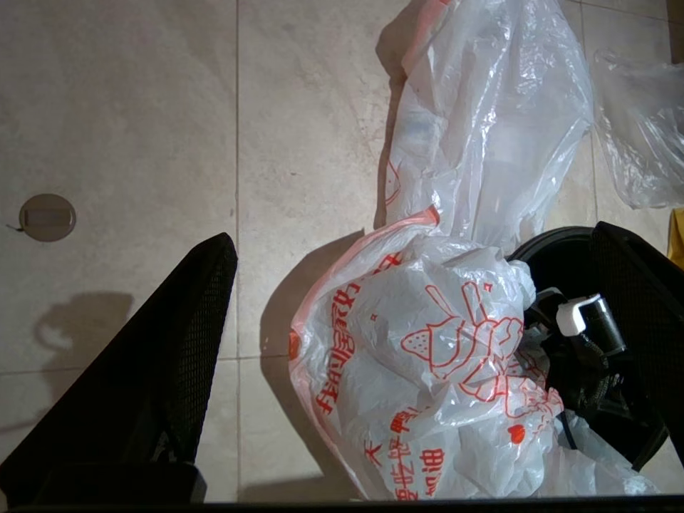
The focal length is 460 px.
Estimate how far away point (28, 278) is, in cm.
54.2
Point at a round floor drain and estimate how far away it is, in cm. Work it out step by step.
Pixel: (46, 212)
Endpoints: (47, 194), (47, 241)
Size in pixels = 241 - 194 = 47 px
True size ≈ 5.7 cm
Distance from the camera = focal length · true size / size in pixels = 460 · 5.7 / 47 = 55.8 cm
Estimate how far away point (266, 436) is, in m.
0.612
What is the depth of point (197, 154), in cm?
61.6
